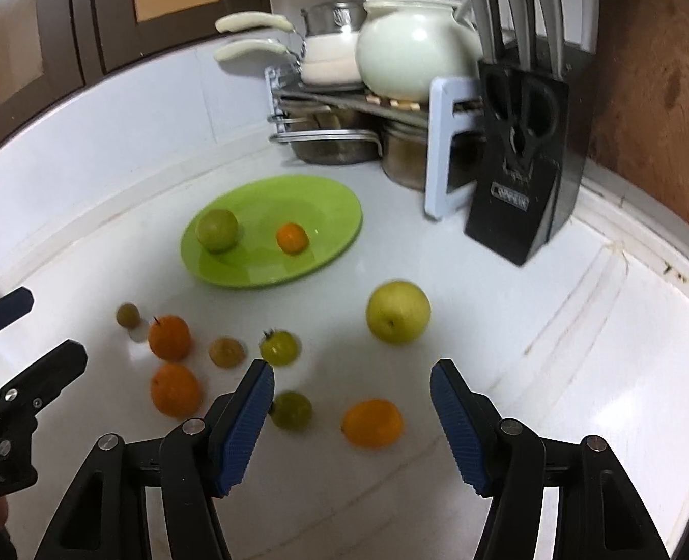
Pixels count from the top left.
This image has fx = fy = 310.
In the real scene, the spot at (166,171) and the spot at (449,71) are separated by 19.5 in, point to point.
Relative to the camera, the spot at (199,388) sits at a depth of 8.3 in.
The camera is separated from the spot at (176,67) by 15.7 in.
